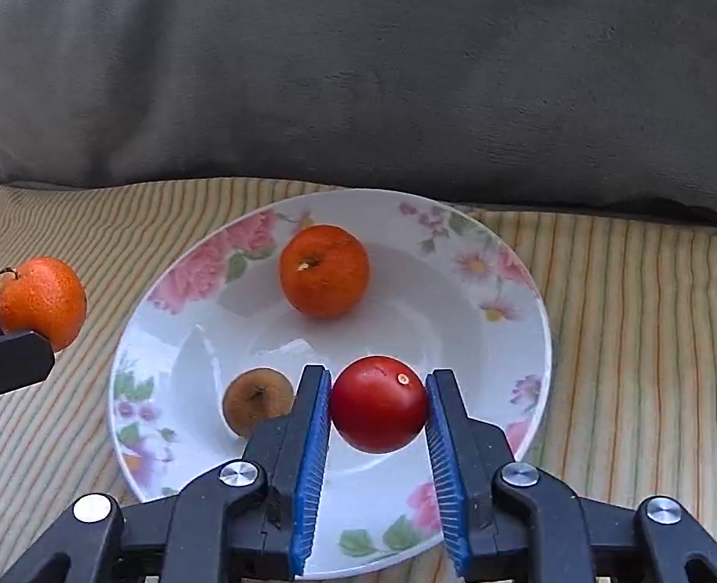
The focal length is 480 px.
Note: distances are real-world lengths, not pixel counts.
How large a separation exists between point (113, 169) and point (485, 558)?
36.1 cm

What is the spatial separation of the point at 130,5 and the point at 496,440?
0.897 feet

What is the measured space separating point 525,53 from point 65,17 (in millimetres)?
266

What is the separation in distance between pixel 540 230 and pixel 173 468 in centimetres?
19.3

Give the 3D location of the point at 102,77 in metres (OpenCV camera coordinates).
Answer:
(-0.163, -0.132, 0.252)

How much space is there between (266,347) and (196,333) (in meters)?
0.033

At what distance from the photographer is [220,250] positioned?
0.233 meters

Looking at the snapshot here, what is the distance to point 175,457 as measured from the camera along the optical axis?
16.9 centimetres

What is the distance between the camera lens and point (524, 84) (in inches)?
7.66

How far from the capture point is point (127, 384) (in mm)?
185

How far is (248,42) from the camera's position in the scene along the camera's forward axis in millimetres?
226

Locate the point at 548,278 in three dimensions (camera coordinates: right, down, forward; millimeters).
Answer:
(87, -5, 211)

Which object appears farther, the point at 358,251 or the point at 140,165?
the point at 140,165

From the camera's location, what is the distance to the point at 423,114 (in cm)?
22.7

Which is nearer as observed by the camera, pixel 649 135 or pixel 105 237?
pixel 649 135

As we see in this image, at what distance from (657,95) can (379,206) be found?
14.3cm

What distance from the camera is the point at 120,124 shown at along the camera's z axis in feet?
0.952

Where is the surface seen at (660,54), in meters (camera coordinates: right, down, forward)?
(0.130, -0.100, 0.159)

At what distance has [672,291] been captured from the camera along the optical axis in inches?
7.51

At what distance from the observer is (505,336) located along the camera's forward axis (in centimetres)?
17.7

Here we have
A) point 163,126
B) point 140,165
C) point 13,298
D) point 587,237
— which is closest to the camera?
point 13,298

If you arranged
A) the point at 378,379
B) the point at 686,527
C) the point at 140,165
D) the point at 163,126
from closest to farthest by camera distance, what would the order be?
the point at 686,527 < the point at 378,379 < the point at 163,126 < the point at 140,165

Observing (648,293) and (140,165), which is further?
(140,165)
